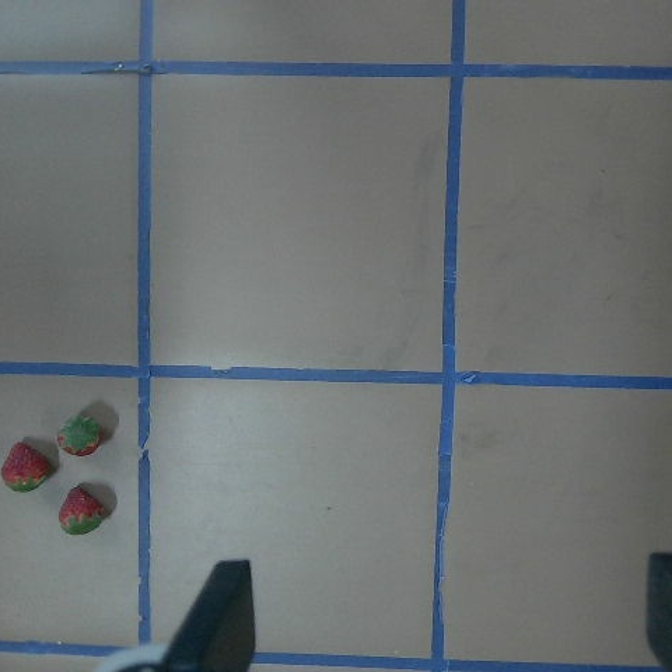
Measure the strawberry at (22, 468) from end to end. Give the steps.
Physical size ≈ 3.3 cm
Edge pixels: (6, 458), (42, 482)
Apparent size = sqrt((42 - 6)^2 + (482 - 458)^2) = 43 px
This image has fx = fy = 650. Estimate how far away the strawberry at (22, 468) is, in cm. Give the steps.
Depth = focal length * physical size / apparent size = 650 * 3.3 / 43 = 49.9 cm
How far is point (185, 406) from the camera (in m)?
0.525
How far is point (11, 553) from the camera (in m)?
0.538
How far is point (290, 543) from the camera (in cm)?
53.1
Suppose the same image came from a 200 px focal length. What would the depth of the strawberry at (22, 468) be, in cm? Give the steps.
Depth = focal length * physical size / apparent size = 200 * 3.3 / 43 = 15.3 cm
